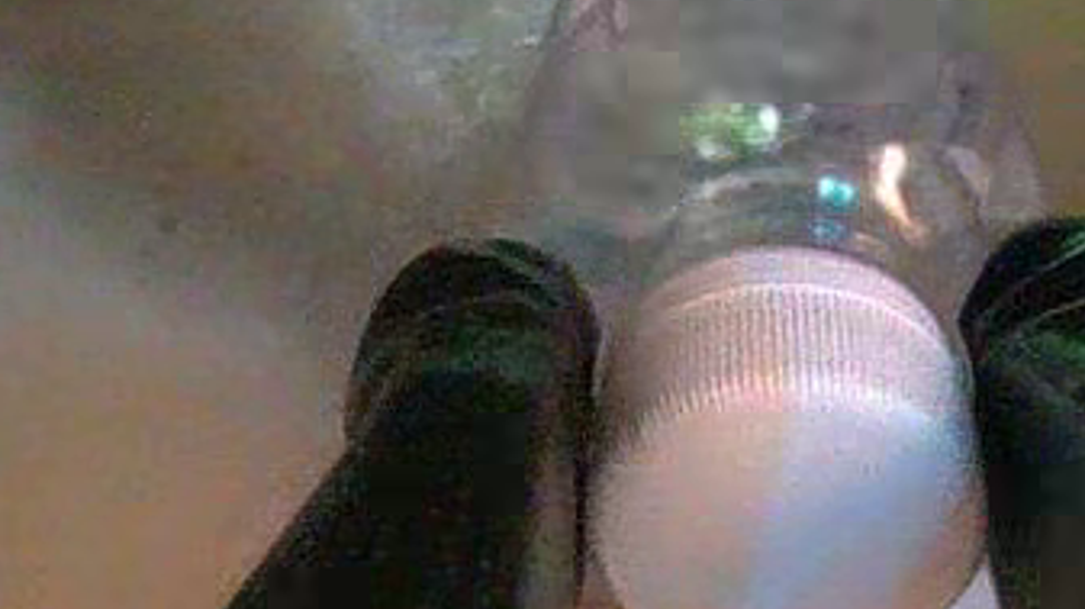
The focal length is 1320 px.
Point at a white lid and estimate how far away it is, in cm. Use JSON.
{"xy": [783, 484], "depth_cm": 8.8}
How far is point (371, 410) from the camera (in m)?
0.078
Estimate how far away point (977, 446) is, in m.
0.092
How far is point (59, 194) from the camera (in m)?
0.195
